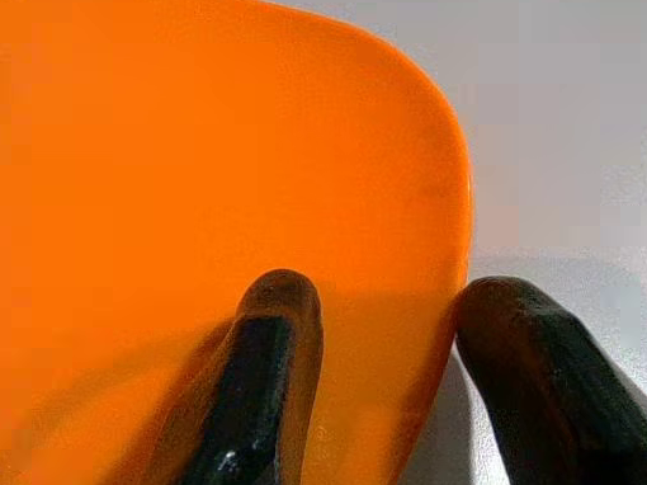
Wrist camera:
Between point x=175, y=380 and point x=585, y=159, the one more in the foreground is point x=175, y=380.
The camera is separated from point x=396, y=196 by 0.122 metres.
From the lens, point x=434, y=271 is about 0.110 metres away.
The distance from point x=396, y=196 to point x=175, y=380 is 0.064 metres.
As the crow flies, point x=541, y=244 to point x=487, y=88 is 0.052 metres.
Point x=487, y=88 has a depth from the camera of 0.144 metres.
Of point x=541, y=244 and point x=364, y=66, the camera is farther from point x=364, y=66.
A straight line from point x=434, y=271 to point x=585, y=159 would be 0.059 metres long.
